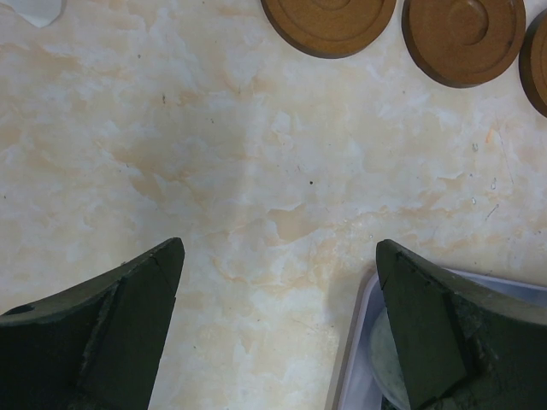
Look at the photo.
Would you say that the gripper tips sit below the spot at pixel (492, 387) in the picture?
No.
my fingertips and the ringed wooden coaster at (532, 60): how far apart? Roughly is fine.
12 in.
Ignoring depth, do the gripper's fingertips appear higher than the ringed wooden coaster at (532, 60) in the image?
No.
